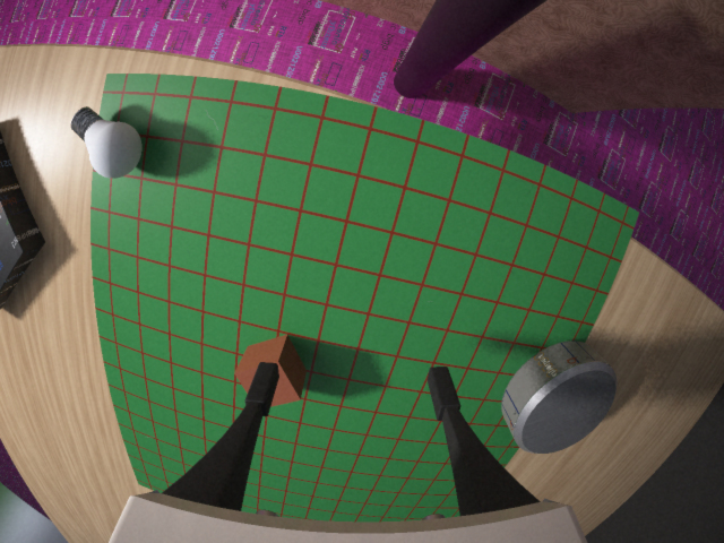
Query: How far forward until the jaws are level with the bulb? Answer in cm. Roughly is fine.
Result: 4
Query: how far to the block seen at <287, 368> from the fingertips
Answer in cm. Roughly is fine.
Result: 6
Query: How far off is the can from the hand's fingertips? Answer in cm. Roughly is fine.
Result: 14
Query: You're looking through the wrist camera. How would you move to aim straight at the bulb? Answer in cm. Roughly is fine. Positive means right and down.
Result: -12, -10
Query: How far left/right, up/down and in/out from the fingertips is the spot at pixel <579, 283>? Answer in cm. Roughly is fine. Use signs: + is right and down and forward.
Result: 15, -1, 6
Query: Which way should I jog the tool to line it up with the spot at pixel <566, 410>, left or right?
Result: right
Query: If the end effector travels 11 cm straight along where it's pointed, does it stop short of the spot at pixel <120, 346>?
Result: No.
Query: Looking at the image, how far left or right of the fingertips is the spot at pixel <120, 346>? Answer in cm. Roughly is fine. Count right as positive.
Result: -17
